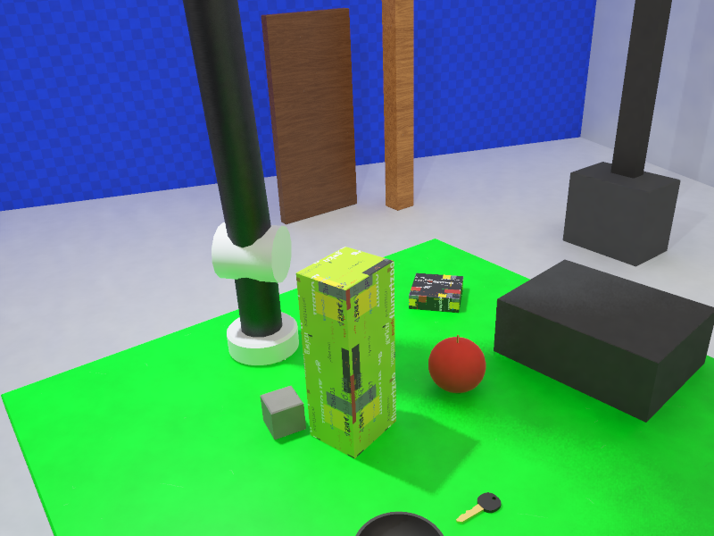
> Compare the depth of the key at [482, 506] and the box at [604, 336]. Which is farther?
box
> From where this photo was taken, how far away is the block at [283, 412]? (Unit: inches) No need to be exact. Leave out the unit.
28
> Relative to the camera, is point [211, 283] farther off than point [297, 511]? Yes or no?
Yes.
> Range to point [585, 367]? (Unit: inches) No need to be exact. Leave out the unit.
30
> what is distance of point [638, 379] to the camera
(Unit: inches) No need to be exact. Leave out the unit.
28
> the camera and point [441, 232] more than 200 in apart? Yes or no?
No.
